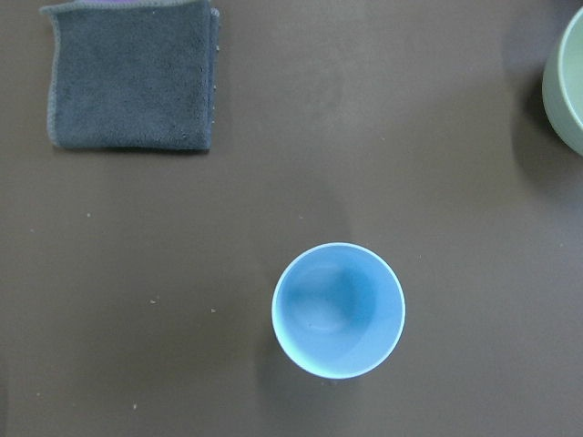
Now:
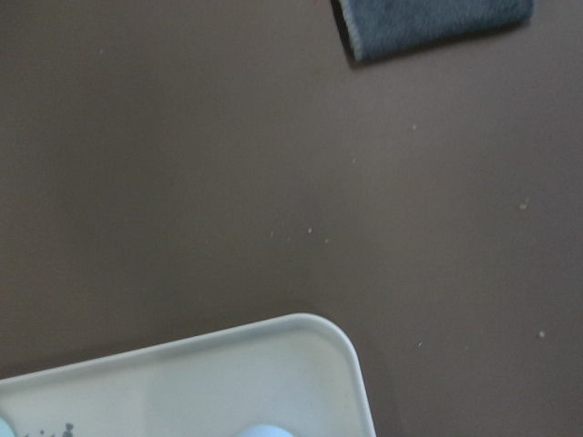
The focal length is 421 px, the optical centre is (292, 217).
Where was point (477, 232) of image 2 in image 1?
[111, 315]
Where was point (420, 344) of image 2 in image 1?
[38, 395]
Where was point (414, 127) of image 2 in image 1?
[88, 215]
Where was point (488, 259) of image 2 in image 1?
[112, 339]
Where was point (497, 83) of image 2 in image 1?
[166, 195]
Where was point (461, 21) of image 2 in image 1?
[143, 139]
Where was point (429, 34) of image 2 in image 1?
[115, 142]
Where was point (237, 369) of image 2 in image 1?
out of view
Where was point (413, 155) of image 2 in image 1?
[80, 238]
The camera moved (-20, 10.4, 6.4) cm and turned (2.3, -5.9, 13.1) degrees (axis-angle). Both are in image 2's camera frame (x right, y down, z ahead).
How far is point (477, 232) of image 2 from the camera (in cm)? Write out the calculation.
Same point in image 1: (111, 315)
Lens distortion: small
Corrected for the turn = (111, 315) rotated by (-2.3, 5.9, -13.1) degrees = (186, 362)
Shift in x = 186 - 477 = -291 px
Pixels from centre = 186 - 292 = -106 px
Depth = (focal length · move right - pixels from centre · move ahead) / shift = (421 · (-20) - (-106) · 6.4) / (-291) = (-8420 - (-678.4)) / (-291) = -7741.6 / (-291) = 26.6 cm
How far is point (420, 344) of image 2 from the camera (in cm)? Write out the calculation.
Same point in image 1: (38, 395)
Lens distortion: small
Corrected for the turn = (38, 395) rotated by (-2.3, 5.9, -13.1) degrees = (135, 453)
Shift in x = 135 - 420 = -285 px
Pixels from centre = 135 - 292 = -157 px
Depth = (focal length · move right - pixels from centre · move ahead) / shift = (421 · (-20) - (-157) · 6.4) / (-285) = (-8420 - (-1004.8)) / (-285) = -7415.2 / (-285) = 26.0 cm
